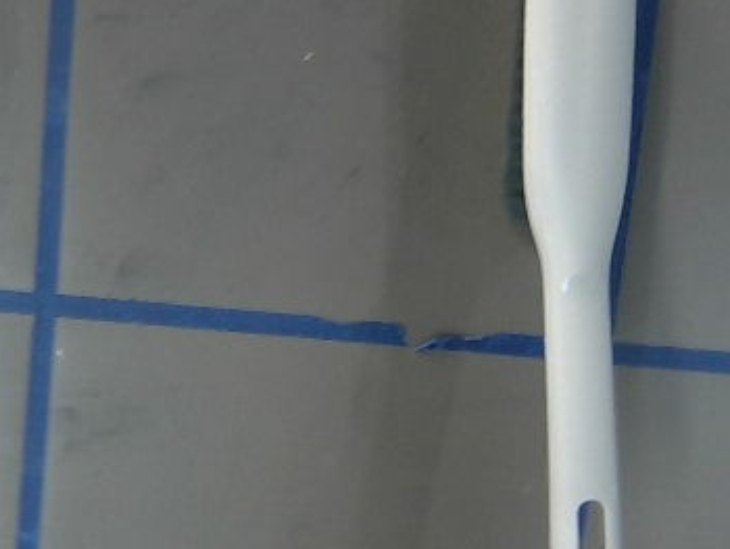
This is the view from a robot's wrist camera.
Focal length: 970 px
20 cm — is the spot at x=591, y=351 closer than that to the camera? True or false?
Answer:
false
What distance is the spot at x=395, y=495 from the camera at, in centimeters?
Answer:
Close to 42.5 cm.
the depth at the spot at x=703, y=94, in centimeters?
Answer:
Depth: 40.6 cm.
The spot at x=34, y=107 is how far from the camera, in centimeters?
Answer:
Roughly 38.4 cm.
